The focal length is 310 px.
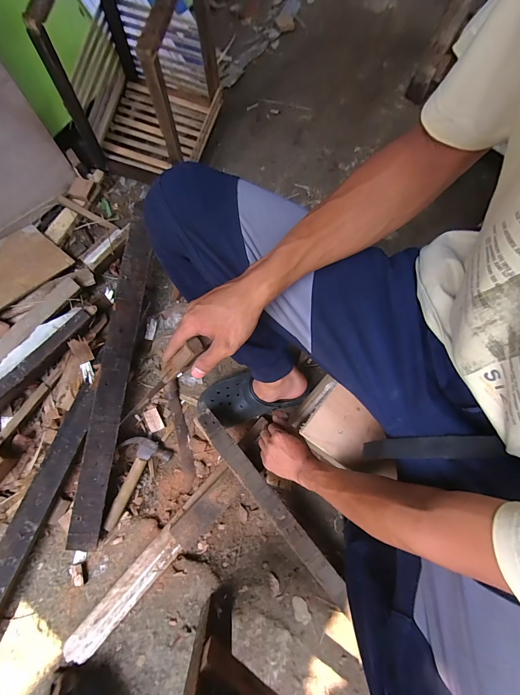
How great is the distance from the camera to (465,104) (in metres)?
0.299

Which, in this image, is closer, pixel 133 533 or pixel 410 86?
pixel 133 533

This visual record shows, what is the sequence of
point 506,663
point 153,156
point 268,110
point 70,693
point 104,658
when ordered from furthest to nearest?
1. point 268,110
2. point 153,156
3. point 104,658
4. point 70,693
5. point 506,663

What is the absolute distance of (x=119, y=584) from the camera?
0.559 meters

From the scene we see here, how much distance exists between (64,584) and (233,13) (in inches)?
73.70

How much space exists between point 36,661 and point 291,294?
0.908 m

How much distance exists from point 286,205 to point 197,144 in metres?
0.724

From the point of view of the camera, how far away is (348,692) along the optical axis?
22.40 inches

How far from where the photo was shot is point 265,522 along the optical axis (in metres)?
0.681

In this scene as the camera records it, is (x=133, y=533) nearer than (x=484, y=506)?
No

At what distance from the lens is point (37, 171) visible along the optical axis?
0.843 m

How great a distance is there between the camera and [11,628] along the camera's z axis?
535 mm

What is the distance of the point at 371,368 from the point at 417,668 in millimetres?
298

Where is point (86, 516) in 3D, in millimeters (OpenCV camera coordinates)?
(-381, 370, 583)

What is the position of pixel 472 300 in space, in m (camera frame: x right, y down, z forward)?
(0.188, -0.036, 0.309)

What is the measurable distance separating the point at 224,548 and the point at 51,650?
0.420 metres

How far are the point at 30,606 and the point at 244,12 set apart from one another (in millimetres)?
1965

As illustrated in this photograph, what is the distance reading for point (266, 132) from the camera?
109.9 centimetres

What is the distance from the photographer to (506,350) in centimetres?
30.5

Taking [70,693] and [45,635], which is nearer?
[70,693]

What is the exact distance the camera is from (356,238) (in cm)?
36.7

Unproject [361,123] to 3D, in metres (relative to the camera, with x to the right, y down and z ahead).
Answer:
(0.309, -0.700, 1.137)

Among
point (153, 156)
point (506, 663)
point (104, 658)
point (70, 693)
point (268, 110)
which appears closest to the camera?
point (506, 663)
